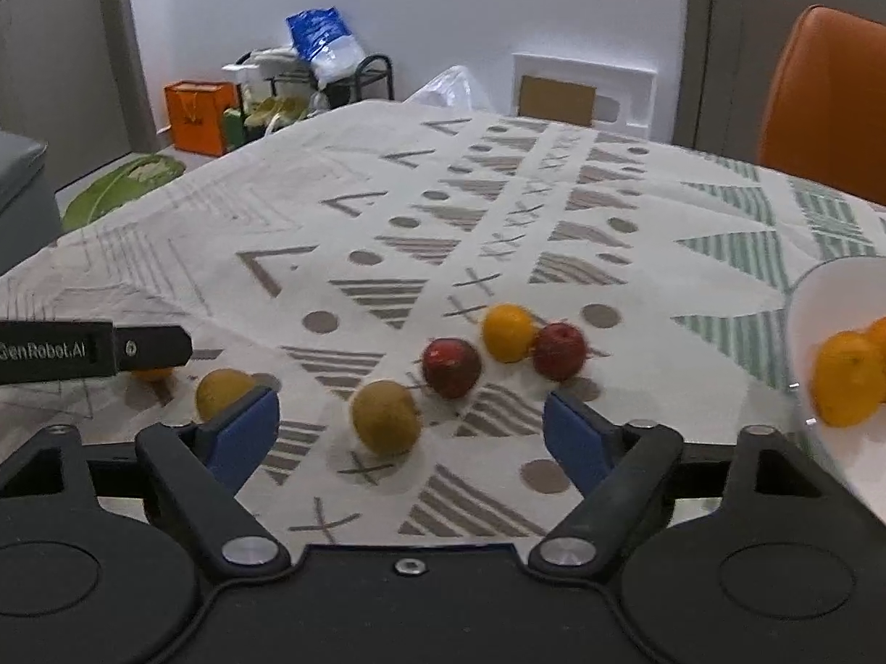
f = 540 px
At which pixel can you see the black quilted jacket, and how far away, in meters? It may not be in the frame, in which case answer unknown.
unknown
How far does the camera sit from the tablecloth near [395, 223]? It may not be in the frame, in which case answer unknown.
Around 0.333 m.
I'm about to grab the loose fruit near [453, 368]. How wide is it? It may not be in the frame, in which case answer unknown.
That'd be about 0.025 m.
